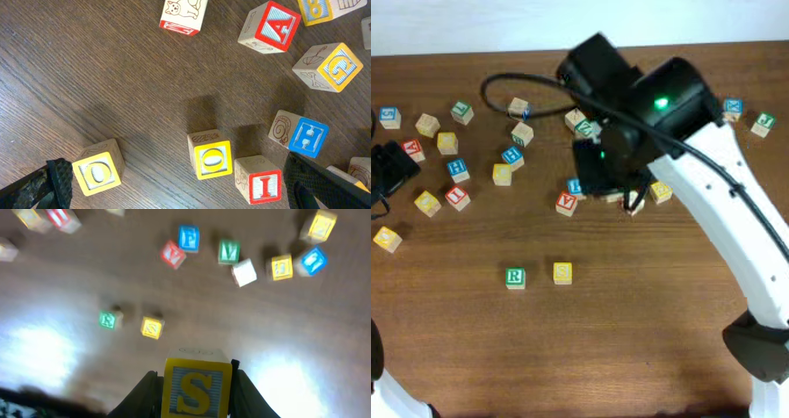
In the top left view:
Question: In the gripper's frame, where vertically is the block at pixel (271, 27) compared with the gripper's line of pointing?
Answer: up: 0.052 m

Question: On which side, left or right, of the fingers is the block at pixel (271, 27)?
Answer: right

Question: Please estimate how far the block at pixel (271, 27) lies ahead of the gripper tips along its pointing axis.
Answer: 0.096 m

